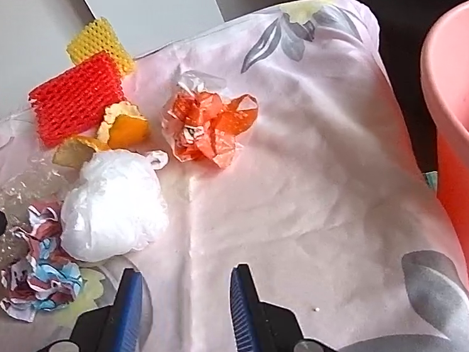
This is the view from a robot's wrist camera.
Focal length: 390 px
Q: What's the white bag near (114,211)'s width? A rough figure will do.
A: Close to 2 inches.
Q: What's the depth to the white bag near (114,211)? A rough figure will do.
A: The depth is 8 inches.
